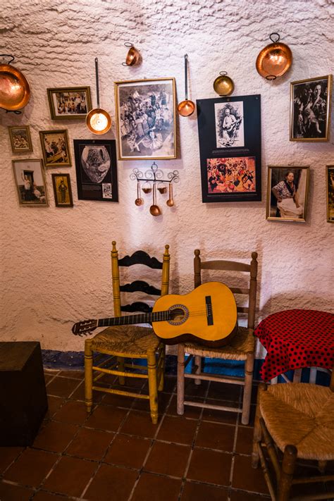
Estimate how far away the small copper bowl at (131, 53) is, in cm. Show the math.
Edge pixels: (130, 43), (130, 67)
True size ~ 16.4 cm
Size in pixels = 67 - 43 = 24 px
Focal length ~ 370 px
Depth = focal length * true size / size in pixels = 370 * 16.4 / 24 = 252.8 cm
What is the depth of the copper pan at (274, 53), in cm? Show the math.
Edge pixels: (285, 43), (264, 79)
True size ~ 26.0 cm
Size in pixels = sqrt((285 - 264)**2 + (79 - 43)**2) = 42 px
Depth = focal length * true size / size in pixels = 370 * 26.0 / 42 = 229.0 cm
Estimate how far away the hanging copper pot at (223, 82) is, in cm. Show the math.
Edge pixels: (223, 71), (223, 96)
True size ~ 17.0 cm
Size in pixels = 96 - 71 = 25 px
Depth = focal length * true size / size in pixels = 370 * 17.0 / 25 = 251.6 cm
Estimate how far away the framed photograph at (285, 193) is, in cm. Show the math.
Edge pixels: (287, 166), (287, 221)
True size ~ 38.1 cm
Size in pixels = 221 - 166 = 55 px
Depth = focal length * true size / size in pixels = 370 * 38.1 / 55 = 256.3 cm
